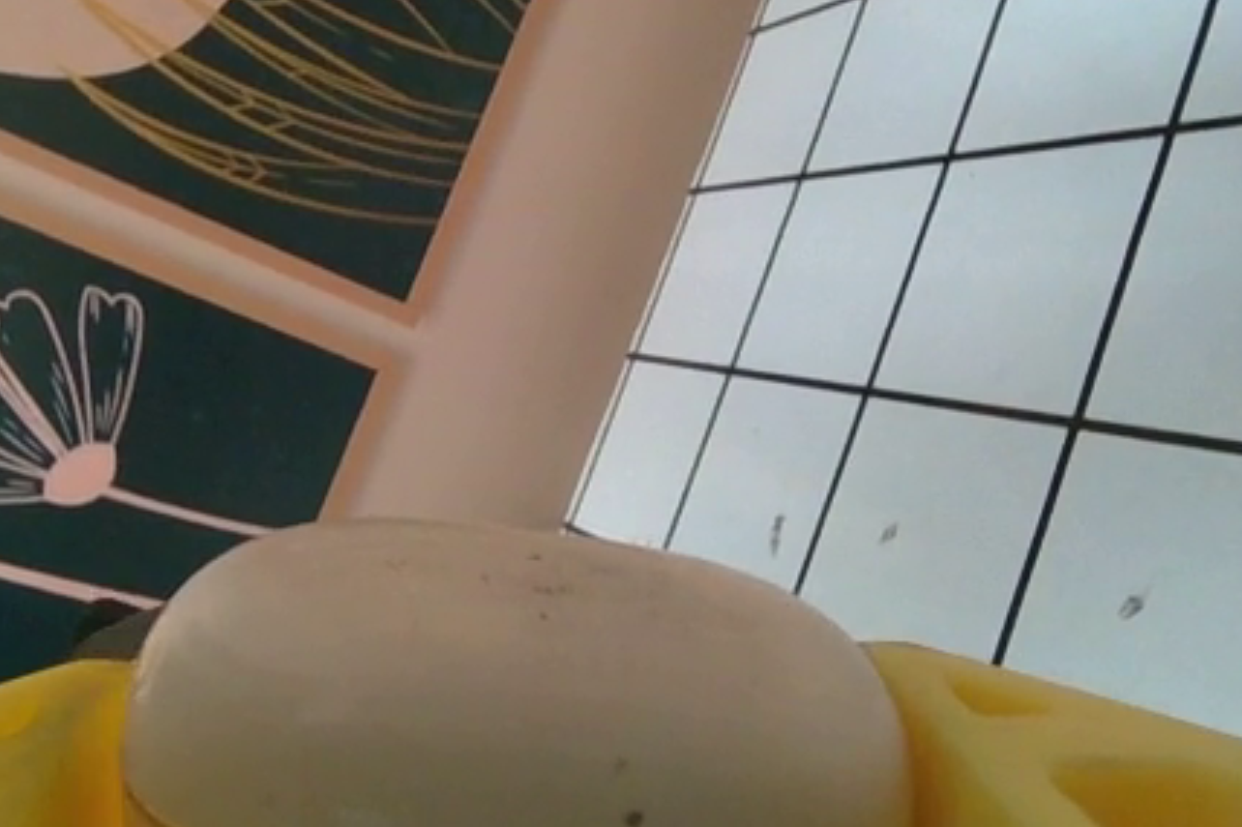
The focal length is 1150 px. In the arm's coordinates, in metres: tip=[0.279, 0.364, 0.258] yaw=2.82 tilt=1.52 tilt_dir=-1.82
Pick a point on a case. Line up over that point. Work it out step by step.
Case: at (520, 703)
Spot straight below the gripper: right of the picture
Error right in the picture ≈ 0.019 m, after correcting for the viewing angle (in raw pixels, the point is left of the landing spot)
Error up in the picture ≈ -0.016 m
Picture right, in the arm's axes = (cos(yaw), sin(yaw)) = (cos(2.82), sin(2.82)) = (-0.949, 0.316)
Picture up, in the arm's axes = (-sin(yaw), cos(yaw)) = (-0.316, -0.949)
Move = error right × picture right + error up × picture up = 0.019 × (-0.949, 0.316) + (-0.016) × (-0.316, -0.949) = (-0.013, 0.021) m
Target = tip + move = (0.279, 0.364) + (-0.013, 0.021) = (0.266, 0.385) m
Distance to move = √((-0.013)² + 0.021²) = 0.025 m
Lined up before moving (within 0.02 m)? 0.025 ≥ 0.02, so no
